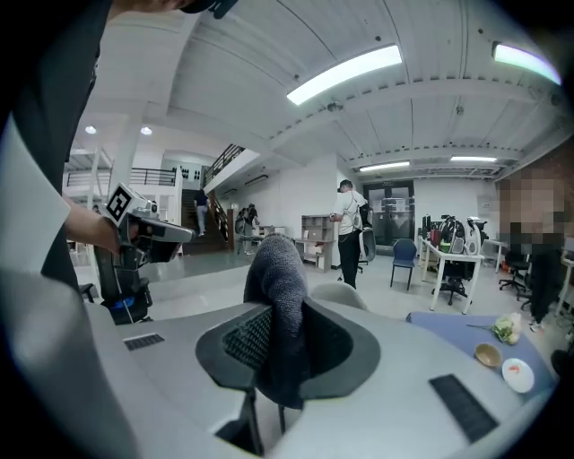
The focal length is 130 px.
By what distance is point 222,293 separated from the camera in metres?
2.058

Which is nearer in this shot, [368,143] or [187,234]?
[187,234]

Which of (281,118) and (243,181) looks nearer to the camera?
(281,118)

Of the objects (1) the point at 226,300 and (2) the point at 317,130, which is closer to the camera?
(1) the point at 226,300

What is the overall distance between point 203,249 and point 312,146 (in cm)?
427.9

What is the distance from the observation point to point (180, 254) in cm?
322.1

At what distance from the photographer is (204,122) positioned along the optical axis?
175.1 centimetres

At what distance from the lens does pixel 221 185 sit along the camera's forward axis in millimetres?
4961

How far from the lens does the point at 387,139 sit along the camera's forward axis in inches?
91.07

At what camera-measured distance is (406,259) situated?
2.124 meters

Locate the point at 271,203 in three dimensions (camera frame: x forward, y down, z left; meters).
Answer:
(4.744, -0.978, 0.691)

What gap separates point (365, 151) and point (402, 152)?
968 mm

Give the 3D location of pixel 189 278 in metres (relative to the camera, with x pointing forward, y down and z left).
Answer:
(1.910, 0.787, 1.694)

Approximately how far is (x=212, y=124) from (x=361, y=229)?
3063 millimetres

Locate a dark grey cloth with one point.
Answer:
[280, 288]

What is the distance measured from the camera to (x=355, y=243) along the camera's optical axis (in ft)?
6.021

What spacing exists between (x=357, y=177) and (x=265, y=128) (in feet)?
11.857

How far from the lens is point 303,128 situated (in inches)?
83.13
